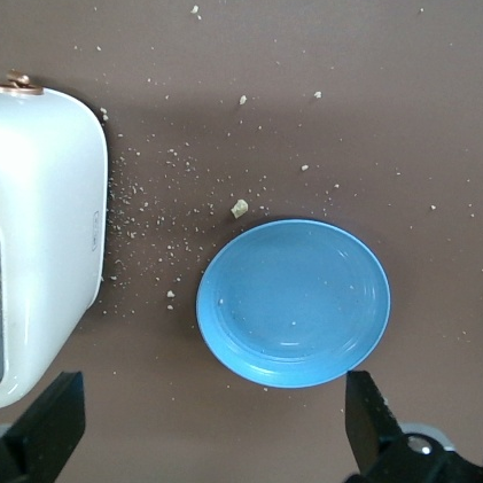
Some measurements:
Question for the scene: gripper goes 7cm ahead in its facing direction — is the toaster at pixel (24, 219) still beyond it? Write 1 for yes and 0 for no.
1

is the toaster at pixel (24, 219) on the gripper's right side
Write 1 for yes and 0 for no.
0

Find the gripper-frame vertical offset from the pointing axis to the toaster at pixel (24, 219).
up by 4.7cm

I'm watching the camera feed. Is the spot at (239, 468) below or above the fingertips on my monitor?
below

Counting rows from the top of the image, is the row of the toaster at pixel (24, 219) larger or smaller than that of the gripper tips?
smaller

